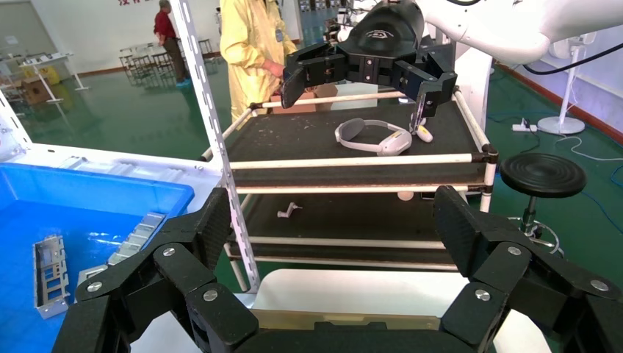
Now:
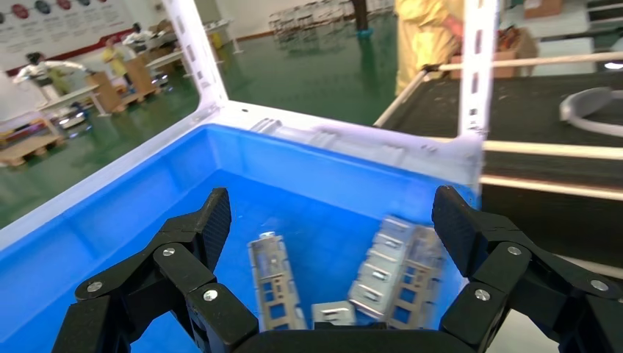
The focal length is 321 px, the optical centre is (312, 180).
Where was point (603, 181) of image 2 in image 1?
[355, 181]
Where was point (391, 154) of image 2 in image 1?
[171, 174]
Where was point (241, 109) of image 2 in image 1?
[47, 150]
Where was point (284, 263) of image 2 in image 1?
[61, 252]
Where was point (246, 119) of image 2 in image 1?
[52, 158]
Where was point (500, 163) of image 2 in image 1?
[294, 176]
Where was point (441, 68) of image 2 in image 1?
[263, 105]
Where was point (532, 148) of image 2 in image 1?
[311, 163]
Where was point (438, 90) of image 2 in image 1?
[263, 124]
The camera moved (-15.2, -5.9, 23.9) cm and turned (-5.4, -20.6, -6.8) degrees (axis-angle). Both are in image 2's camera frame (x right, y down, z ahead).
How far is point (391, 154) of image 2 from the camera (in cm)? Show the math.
In image 1: (171, 174)
Lens distortion: small
Corrected for the turn = (171, 174) rotated by (5.4, 20.6, 6.8) degrees = (297, 136)
Parallax in x = 297 - 391 = -94 px
Pixels from centre = 297 - 312 = -15 px
Depth = (focal length × move right - pixels from centre × move ahead) / parallax = (321 × (-15.2) - (-15) × 23.9) / (-94) = (-4879.2 - (-358.5)) / (-94) = -4520.7 / (-94) = 48.1 cm
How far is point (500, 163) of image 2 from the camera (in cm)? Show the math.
In image 1: (294, 176)
Lens distortion: small
Corrected for the turn = (294, 176) rotated by (5.4, 20.6, 6.8) degrees = (415, 149)
Parallax in x = 415 - 500 = -85 px
Pixels from centre = 415 - 312 = 103 px
Depth = (focal length × move right - pixels from centre × move ahead) / parallax = (321 × (-15.2) - 103 × 23.9) / (-85) = (-4879.2 - 2461.7) / (-85) = -7340.9 / (-85) = 86.4 cm
